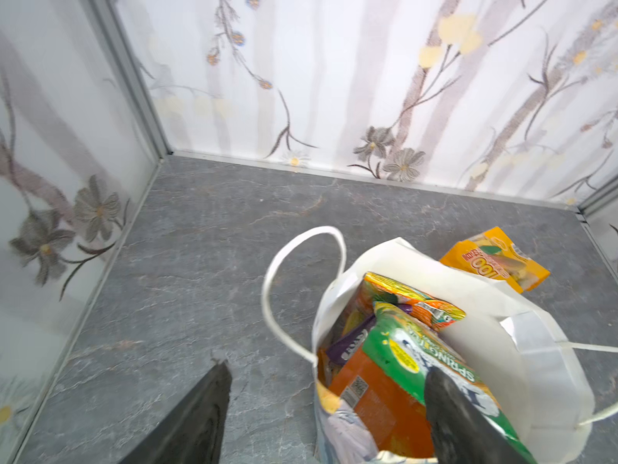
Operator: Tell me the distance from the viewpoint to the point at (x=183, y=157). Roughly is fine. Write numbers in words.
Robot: sixty-two centimetres
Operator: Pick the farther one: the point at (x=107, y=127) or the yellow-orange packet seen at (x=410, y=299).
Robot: the point at (x=107, y=127)
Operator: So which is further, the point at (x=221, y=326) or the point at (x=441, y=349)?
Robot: the point at (x=221, y=326)
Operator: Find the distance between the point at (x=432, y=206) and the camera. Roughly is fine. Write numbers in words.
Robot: sixty-four centimetres
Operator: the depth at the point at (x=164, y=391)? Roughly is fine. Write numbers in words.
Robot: thirty-nine centimetres
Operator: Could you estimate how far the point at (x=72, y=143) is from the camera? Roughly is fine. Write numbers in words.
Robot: forty-three centimetres
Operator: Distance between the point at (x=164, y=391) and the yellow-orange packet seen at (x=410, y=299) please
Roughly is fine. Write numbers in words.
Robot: thirty-seven centimetres
